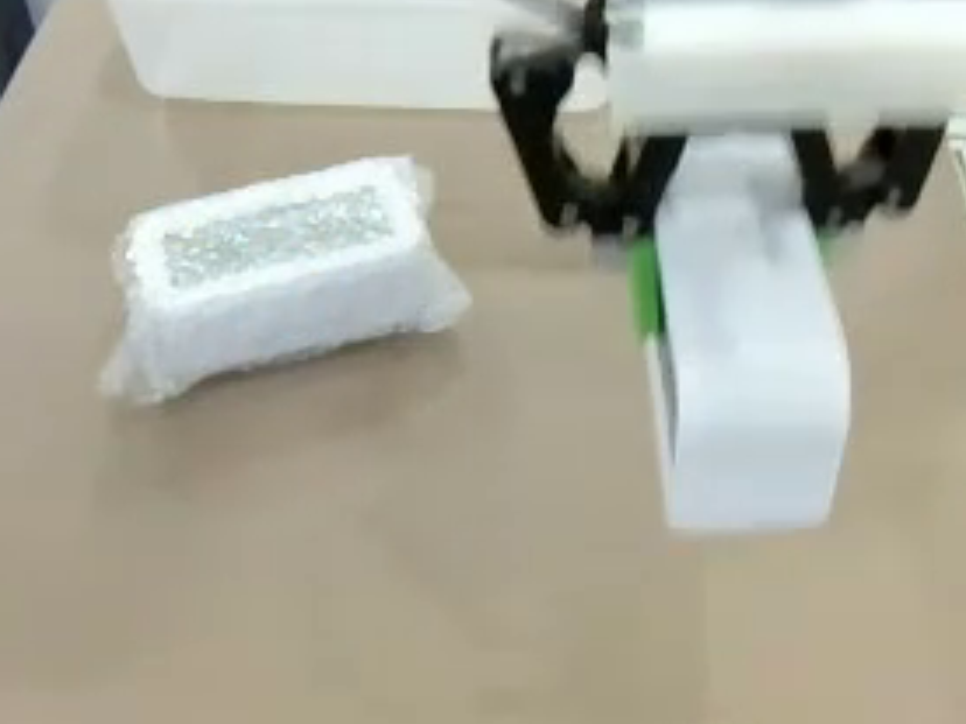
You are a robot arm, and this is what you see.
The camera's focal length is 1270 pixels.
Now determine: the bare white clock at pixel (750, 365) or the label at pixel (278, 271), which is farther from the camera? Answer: the label
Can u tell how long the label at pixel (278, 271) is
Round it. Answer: 15 centimetres
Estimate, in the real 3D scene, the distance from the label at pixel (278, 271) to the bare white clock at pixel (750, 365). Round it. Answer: 30 centimetres
